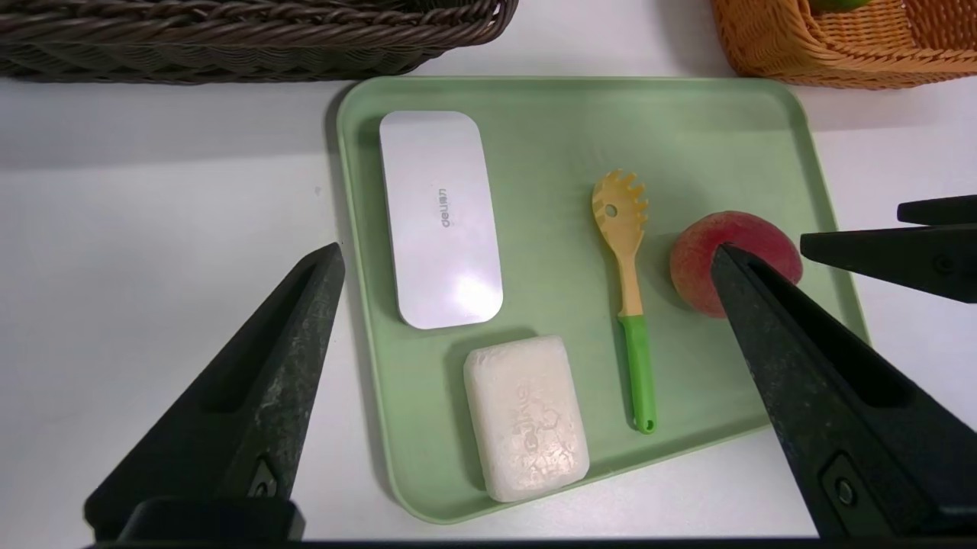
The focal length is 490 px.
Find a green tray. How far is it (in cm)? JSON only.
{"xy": [710, 136], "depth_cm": 39.3}
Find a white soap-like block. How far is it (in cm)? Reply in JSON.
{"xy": [523, 406], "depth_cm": 27.7}
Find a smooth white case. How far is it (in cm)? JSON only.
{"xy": [436, 172], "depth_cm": 28.5}
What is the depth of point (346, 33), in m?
0.219
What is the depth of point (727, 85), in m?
0.402
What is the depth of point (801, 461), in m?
0.087
